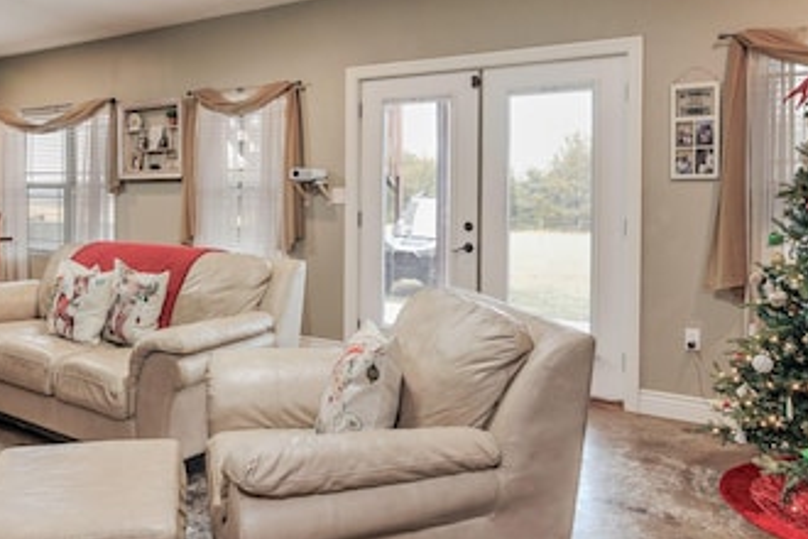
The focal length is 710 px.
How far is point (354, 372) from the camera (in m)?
1.961
